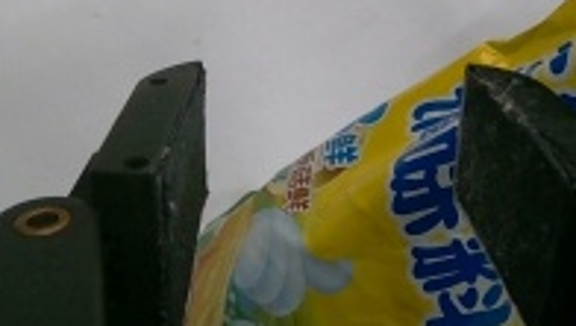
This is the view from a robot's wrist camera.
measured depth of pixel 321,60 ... 31.1 cm.
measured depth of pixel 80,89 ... 23.8 cm.
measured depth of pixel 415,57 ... 34.9 cm.
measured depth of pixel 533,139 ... 8.2 cm.
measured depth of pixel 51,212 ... 7.4 cm.
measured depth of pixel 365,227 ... 15.1 cm.
